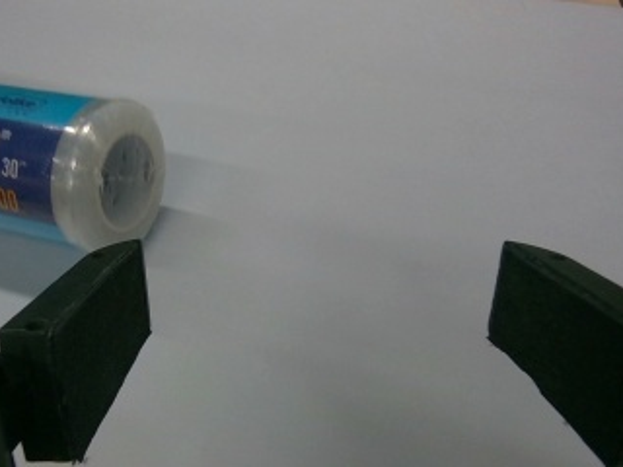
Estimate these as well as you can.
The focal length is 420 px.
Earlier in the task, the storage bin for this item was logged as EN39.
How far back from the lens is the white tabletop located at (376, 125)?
234mm
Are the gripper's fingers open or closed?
Open, holding nothing
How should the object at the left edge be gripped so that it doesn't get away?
Grip it gently across its curved sides so it doesn't roll away.
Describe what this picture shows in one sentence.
Two black gripper fingers are spread over a plain white surface, with a clear-ended roll in a blue printed wrapper lying at the left edge.
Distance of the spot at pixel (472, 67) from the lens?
280mm
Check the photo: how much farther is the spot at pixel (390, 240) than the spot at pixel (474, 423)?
48mm
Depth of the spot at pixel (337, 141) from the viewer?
224mm
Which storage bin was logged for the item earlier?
The storage bin was logged as EN39.
